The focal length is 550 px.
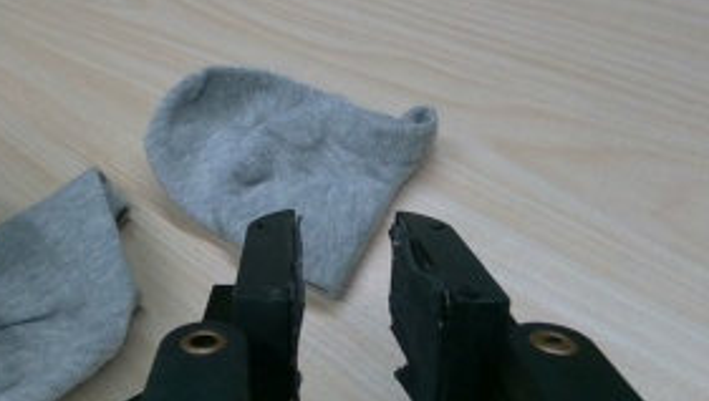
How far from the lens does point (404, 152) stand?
0.644 feet

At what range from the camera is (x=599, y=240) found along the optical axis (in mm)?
189

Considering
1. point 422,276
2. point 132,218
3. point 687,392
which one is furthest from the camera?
point 132,218

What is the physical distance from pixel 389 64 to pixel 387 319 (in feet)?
0.403

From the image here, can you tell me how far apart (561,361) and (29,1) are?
345 mm

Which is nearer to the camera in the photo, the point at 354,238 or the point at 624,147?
the point at 354,238

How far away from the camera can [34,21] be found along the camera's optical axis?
28.9cm

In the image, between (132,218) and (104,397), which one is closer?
(104,397)

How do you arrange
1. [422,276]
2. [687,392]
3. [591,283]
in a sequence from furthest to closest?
1. [591,283]
2. [687,392]
3. [422,276]

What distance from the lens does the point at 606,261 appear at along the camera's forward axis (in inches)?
7.26

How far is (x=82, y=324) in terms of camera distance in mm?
168

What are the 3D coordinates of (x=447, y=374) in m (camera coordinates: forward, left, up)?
(0.073, -0.012, -0.023)

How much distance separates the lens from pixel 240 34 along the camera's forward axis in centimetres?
26.9

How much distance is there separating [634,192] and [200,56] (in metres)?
0.192

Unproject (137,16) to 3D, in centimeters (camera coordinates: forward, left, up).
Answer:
(28.5, 11.6, 9.8)

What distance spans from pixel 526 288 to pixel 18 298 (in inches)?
6.66

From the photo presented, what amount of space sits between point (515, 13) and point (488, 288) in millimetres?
223

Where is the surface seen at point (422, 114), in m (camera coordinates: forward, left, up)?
(0.203, -0.024, 0.031)

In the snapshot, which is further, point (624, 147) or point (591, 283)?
point (624, 147)

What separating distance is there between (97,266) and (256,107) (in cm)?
8.8

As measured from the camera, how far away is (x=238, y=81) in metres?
0.218

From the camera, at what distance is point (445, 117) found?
0.746 ft

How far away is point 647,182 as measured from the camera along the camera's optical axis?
203 mm
